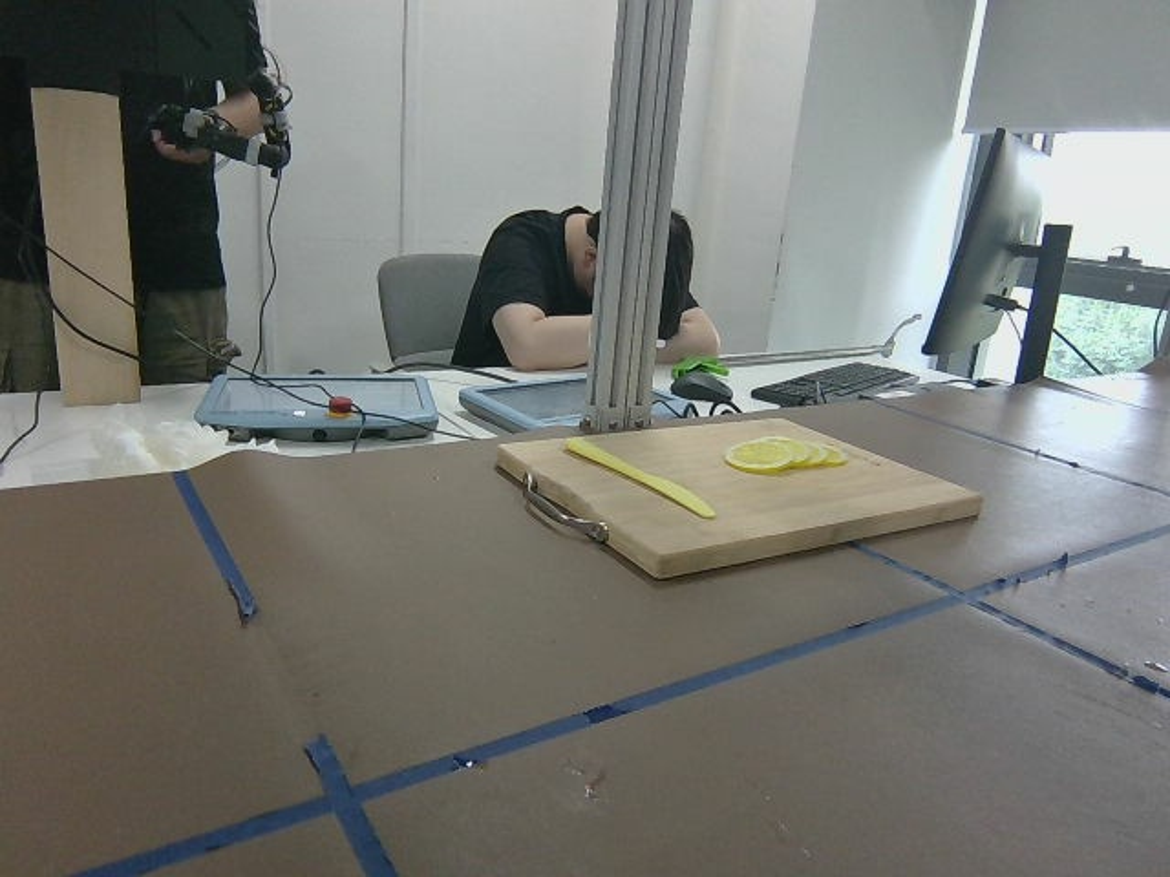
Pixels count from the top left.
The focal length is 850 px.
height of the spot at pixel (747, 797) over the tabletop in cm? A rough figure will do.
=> About 0 centimeters.
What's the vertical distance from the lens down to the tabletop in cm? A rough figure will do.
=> About 24 centimeters.
